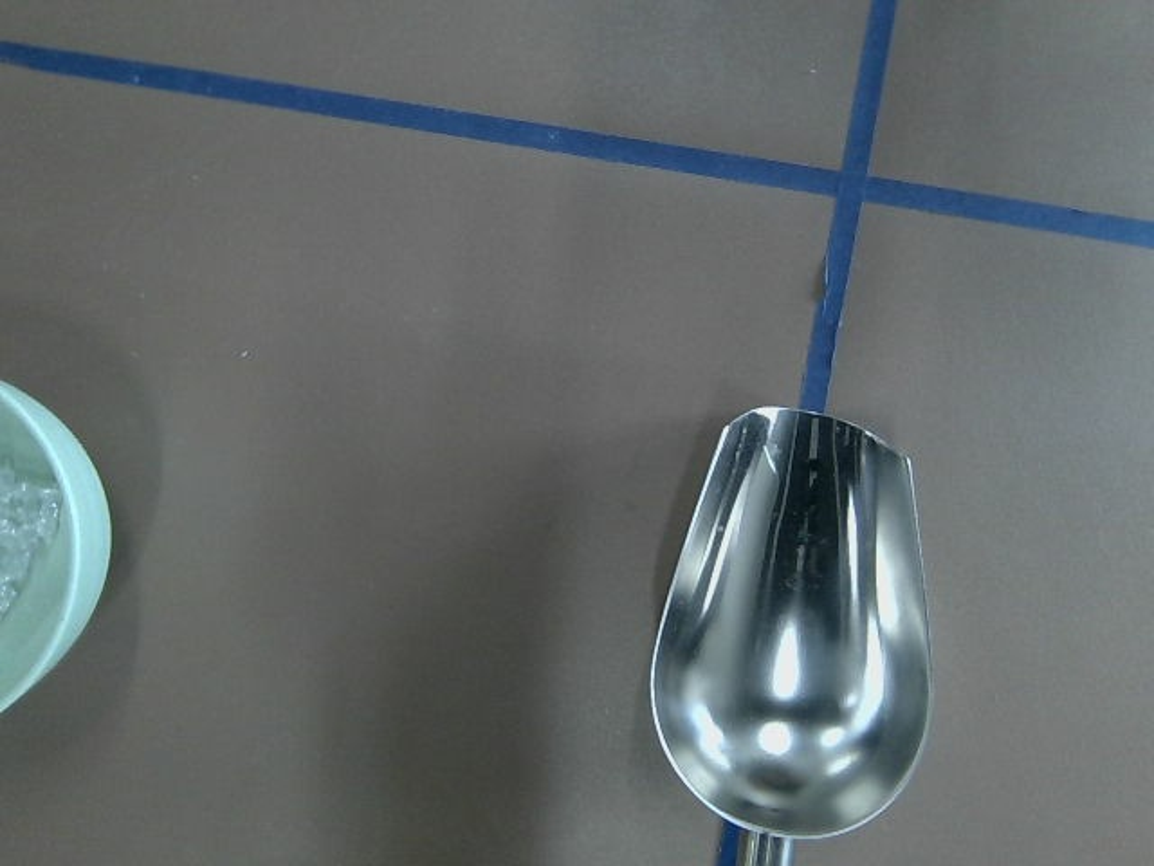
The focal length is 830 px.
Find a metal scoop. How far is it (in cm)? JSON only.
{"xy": [790, 672], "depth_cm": 30.0}
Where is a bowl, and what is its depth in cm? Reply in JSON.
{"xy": [38, 641], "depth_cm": 31.1}
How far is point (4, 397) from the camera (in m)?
0.285
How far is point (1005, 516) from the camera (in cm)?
32.2
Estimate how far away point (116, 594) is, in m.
0.335
